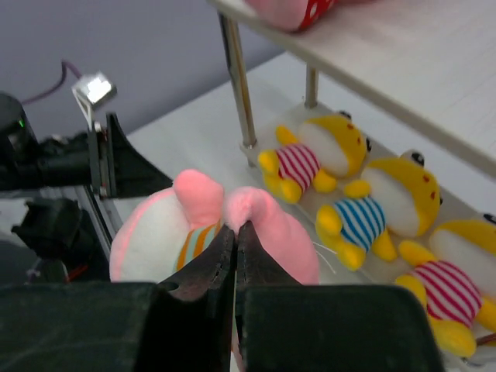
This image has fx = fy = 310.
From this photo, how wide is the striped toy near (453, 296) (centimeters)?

About 5.8 centimeters

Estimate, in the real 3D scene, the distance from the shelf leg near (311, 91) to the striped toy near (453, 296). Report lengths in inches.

About 16.6 inches

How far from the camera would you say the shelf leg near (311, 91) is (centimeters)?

About 60.2 centimeters

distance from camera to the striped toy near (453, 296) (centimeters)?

About 33.8 centimeters

